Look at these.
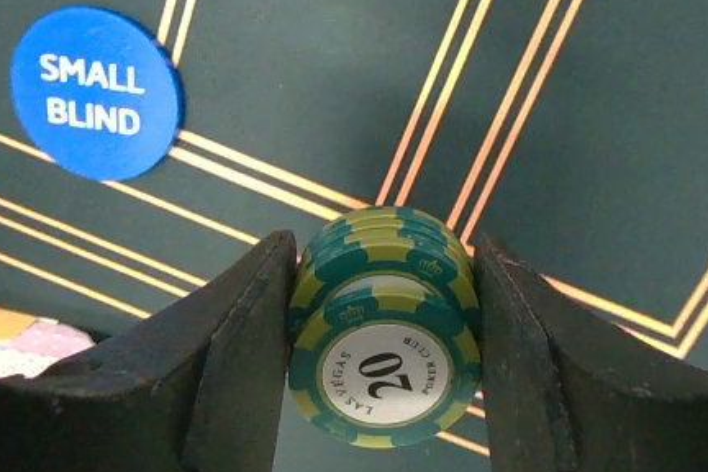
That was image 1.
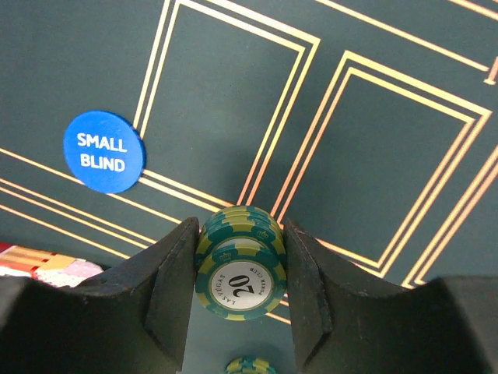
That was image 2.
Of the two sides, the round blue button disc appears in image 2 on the left.
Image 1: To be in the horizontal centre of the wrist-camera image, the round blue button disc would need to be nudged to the right.
